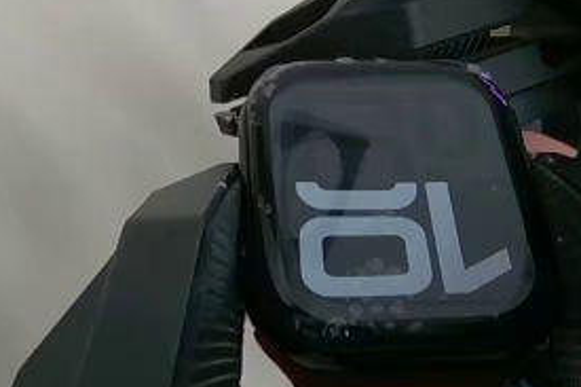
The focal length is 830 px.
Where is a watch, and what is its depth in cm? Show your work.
Location: (398, 290)
Edges: (259, 339), (547, 335)
Span in the image = √((547 − 259)² + (339 − 335)²) = 288 px
True span ≈ 2.9 cm
Distance from the camera = focal length × true span / span in the image = 830 × 2.9 / 288 = 8.4 cm
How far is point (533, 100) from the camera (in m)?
0.136
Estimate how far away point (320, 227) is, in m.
0.088
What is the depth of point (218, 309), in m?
0.078
